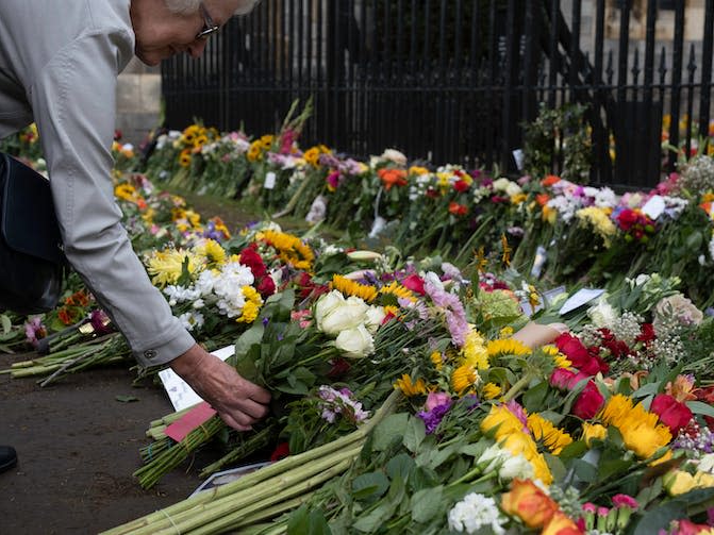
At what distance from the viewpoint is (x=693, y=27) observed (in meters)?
17.5

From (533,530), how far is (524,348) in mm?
1041

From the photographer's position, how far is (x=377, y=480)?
2136mm

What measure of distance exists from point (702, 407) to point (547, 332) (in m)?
0.63

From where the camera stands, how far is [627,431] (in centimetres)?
211

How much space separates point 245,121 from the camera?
12.2 metres

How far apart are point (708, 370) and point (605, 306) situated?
405 millimetres

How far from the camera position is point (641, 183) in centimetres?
664

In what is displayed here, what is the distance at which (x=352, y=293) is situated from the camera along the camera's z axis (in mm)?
3051

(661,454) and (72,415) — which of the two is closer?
(661,454)

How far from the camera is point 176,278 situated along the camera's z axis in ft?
11.8

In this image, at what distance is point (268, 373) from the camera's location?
2598mm

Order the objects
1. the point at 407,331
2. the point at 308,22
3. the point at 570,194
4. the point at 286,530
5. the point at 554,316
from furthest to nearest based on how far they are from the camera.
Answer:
the point at 308,22
the point at 570,194
the point at 554,316
the point at 407,331
the point at 286,530

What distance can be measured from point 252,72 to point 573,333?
9.23 metres

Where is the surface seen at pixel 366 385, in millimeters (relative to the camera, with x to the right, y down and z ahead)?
(26, 316, 2748)

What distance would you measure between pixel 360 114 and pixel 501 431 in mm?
7877

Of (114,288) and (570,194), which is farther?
(570,194)

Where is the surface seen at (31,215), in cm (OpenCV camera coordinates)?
(-72, -11, 227)

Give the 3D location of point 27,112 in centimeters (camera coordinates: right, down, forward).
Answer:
(-76, -36, 237)

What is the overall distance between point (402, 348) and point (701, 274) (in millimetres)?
2807

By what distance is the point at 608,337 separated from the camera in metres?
3.16

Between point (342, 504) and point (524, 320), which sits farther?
point (524, 320)

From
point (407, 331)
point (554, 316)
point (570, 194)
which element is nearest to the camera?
point (407, 331)
